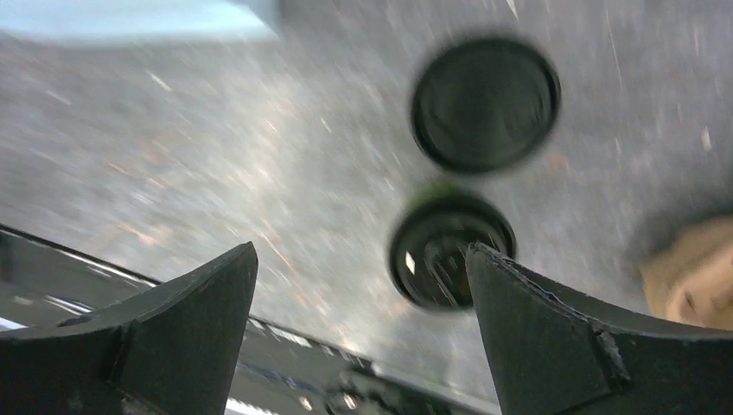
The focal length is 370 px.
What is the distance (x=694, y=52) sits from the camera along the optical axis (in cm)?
30.4

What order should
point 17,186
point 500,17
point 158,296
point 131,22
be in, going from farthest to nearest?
1. point 17,186
2. point 131,22
3. point 500,17
4. point 158,296

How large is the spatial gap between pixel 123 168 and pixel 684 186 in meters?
0.538

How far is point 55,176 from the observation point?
0.389 meters

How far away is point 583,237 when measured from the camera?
0.355 m

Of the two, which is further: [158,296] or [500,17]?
[500,17]

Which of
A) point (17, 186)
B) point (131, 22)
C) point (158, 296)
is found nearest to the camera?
point (158, 296)

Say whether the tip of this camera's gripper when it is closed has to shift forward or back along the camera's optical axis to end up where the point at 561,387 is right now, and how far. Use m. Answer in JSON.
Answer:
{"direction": "back", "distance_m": 0.072}

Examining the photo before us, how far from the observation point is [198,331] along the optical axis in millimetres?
96

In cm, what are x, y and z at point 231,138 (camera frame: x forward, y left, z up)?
(36.0, 12.9, 6.8)

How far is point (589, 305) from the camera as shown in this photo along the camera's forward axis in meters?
0.084

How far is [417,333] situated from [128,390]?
0.362 meters

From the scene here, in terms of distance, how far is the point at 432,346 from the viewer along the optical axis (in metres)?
0.404

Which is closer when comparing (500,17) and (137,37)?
(500,17)

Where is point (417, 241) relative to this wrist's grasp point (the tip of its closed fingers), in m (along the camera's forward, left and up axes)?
(0.093, -0.036, -0.005)

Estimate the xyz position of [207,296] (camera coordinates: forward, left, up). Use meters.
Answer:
(0.101, 0.043, -0.024)

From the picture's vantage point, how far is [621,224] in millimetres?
349

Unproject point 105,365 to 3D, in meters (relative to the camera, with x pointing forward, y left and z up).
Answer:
(0.062, 0.044, -0.026)

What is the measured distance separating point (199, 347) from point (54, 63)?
40.3 centimetres

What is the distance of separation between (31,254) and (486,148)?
1.626 feet

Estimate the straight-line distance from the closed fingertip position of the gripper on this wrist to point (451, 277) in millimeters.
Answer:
119

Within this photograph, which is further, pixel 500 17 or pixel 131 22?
pixel 131 22

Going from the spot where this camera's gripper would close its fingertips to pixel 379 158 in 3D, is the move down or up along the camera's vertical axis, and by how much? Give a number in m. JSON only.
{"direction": "up", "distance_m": 0.064}

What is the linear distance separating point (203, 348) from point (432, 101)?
0.581 ft

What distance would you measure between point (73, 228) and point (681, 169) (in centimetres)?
60.8

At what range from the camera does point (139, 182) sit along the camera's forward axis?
38.2 centimetres

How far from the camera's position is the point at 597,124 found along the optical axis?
327 mm
